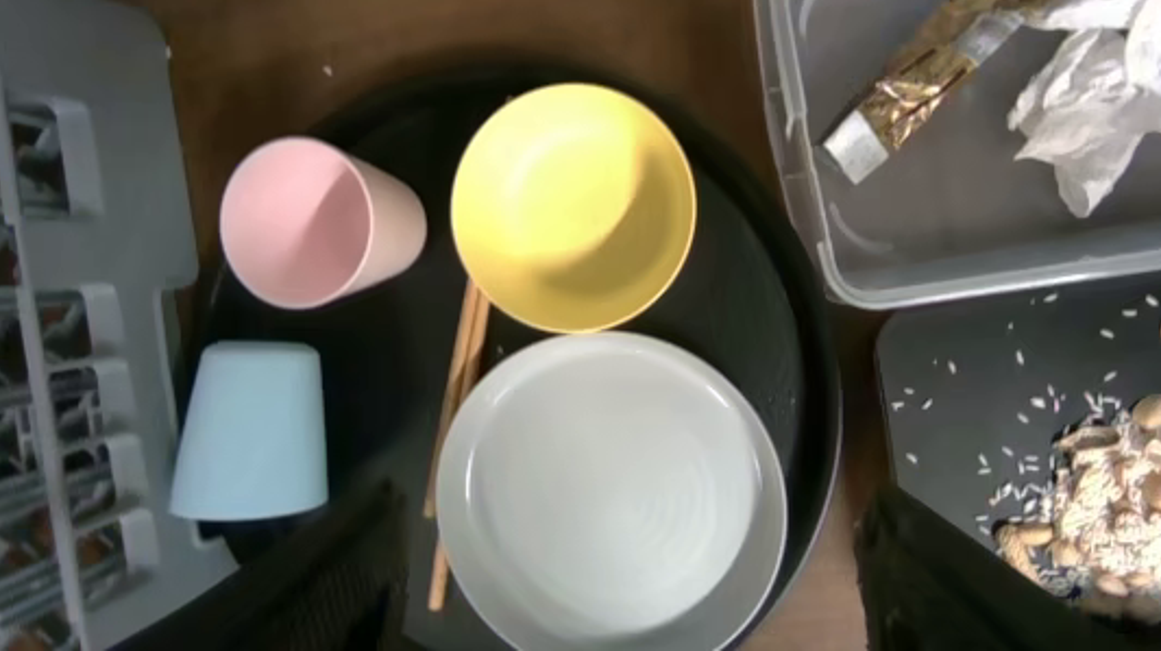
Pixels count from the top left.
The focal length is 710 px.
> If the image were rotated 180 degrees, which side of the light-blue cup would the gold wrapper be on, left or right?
left
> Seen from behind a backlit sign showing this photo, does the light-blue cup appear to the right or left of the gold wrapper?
right
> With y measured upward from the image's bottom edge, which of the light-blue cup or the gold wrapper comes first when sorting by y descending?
the gold wrapper
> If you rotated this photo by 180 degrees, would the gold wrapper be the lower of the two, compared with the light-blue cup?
yes
